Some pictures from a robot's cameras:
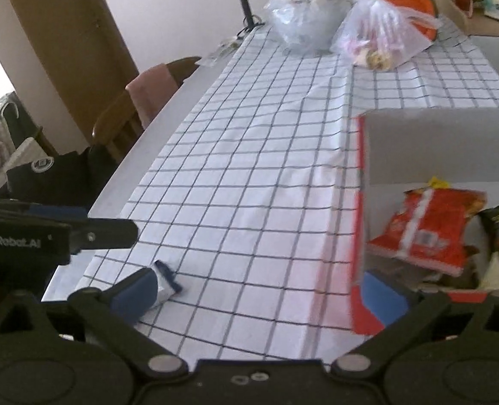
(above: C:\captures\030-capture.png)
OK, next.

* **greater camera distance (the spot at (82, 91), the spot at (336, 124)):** the spot at (82, 91)
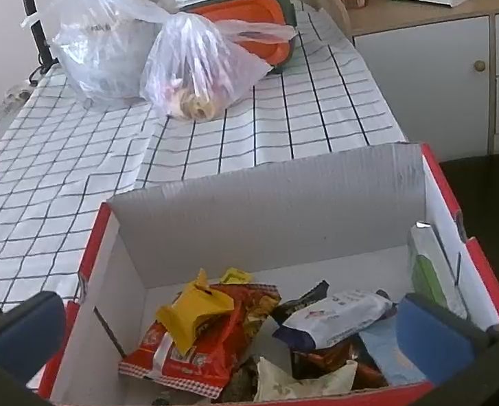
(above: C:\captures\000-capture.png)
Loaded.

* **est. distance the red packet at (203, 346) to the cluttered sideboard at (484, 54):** 835 millimeters
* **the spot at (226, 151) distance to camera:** 667 millimeters
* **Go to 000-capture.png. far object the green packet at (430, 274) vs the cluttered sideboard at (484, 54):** the cluttered sideboard
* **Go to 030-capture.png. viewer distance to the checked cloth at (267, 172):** 469 millimeters
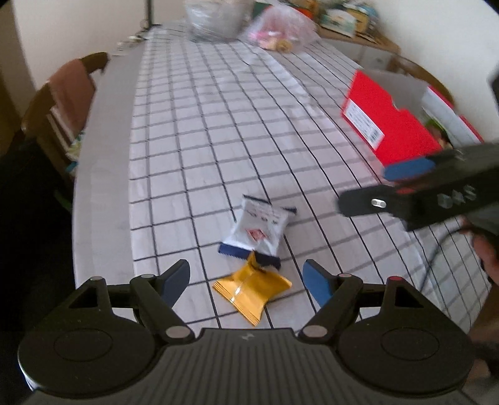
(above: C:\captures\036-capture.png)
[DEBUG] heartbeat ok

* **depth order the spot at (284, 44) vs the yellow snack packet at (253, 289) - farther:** the spot at (284, 44)
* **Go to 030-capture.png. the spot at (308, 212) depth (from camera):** 392 millimeters
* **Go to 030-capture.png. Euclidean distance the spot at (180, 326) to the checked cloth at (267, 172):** 250 millimeters
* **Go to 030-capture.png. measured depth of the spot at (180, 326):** 334 millimeters
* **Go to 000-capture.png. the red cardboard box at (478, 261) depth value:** 290 millimeters
